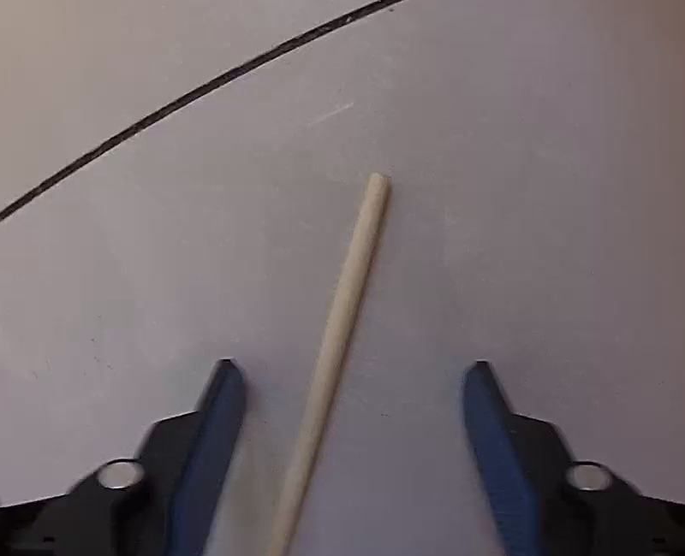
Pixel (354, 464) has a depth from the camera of 13.0 centimeters.
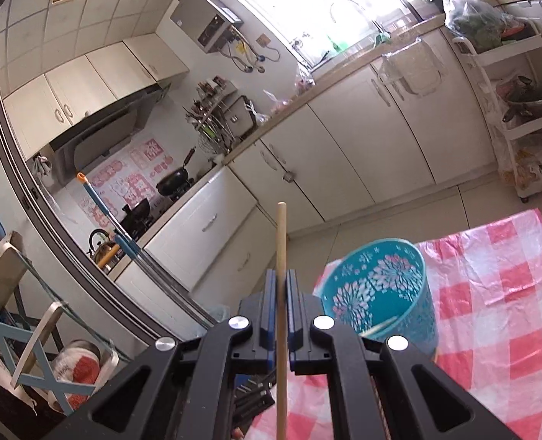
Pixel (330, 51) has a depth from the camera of 125.0 centimeters.
